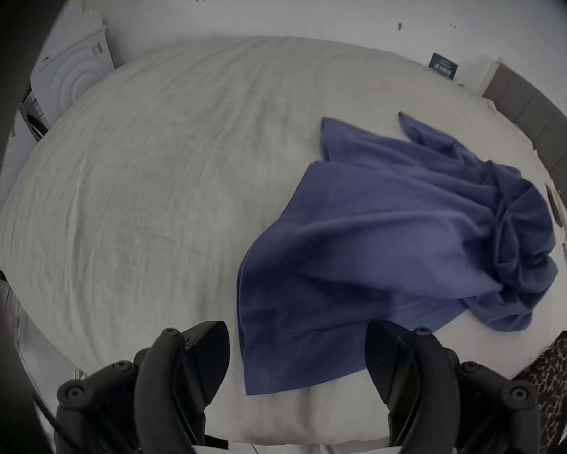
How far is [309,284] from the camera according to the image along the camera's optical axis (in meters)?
0.14

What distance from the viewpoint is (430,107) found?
0.29 metres

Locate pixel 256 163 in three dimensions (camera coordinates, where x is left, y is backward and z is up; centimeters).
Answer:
(2.6, -18.6, 6.2)

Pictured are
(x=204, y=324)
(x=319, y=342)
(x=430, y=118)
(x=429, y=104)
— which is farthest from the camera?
(x=429, y=104)

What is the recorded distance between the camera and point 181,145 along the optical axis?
201 millimetres

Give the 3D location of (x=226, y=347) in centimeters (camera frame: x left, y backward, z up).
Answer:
(3.6, -10.4, -7.3)

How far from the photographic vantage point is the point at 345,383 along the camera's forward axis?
105mm

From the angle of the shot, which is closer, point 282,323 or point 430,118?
point 282,323

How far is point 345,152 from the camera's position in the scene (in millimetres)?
187

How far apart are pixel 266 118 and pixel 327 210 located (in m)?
0.15

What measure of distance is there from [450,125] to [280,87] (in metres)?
0.34

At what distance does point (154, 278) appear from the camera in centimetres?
13.2

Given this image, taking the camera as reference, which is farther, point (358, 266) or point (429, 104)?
point (429, 104)

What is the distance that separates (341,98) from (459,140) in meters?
0.23

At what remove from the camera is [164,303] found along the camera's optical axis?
0.404ft

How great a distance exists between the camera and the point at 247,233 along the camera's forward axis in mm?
151

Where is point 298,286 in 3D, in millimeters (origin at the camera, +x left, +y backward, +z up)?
(-11, -139, -43)

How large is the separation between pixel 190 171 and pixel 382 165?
19.4 cm

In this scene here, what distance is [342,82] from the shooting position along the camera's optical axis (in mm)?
293

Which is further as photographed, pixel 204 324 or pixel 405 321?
pixel 405 321

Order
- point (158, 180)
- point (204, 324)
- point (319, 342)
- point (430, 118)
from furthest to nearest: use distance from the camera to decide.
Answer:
point (430, 118) > point (158, 180) > point (319, 342) > point (204, 324)

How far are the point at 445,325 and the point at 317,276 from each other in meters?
0.13

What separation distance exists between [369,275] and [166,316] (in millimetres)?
149
